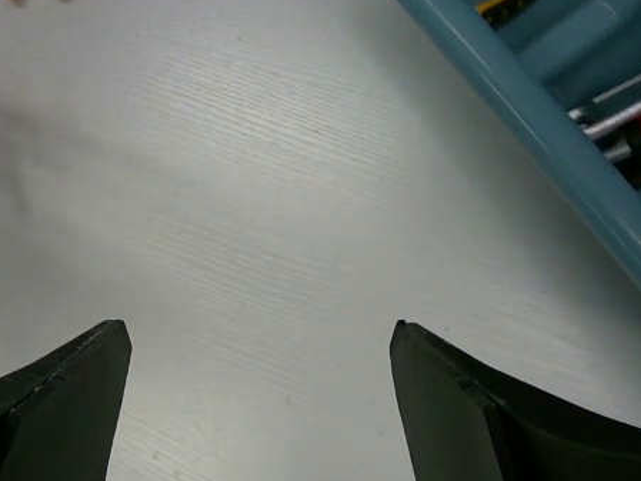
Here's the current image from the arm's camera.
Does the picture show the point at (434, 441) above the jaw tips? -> no
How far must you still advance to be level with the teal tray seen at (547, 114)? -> approx. 4.0 inches
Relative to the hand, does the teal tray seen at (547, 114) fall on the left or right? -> right
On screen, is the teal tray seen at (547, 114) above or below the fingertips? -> above
